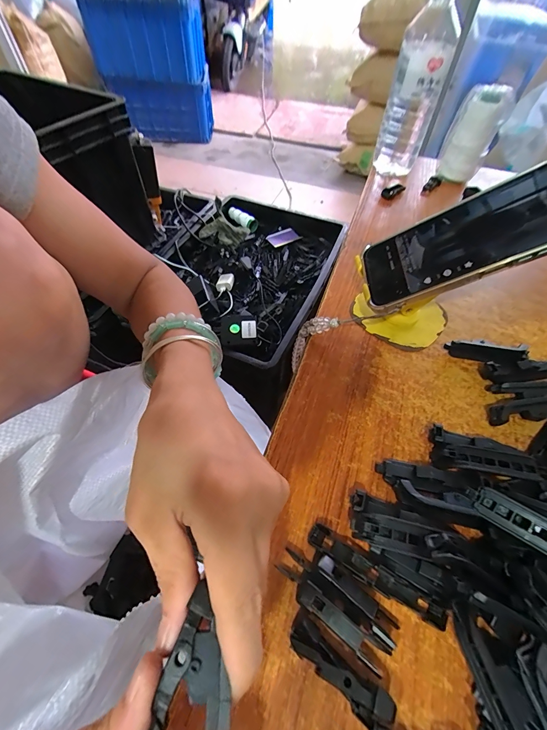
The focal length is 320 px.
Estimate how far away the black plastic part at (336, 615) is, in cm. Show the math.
Endpoints: (286, 548), (394, 651)
Actual span ~ 8.8 cm
Span in the image = sqrt((394 - 286)**2 + (651 - 548)**2) = 149 px
Distance from the camera = focal length * actual span / span in the image = 320 * 8.8 / 149 = 18.9 cm
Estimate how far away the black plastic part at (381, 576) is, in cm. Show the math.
Endpoints: (314, 523), (449, 606)
Actual span ~ 9.8 cm
Span in the image = sqrt((449 - 314)**2 + (606 - 523)**2) = 158 px
Distance from the camera = focal length * actual span / span in the image = 320 * 9.8 / 158 = 19.8 cm
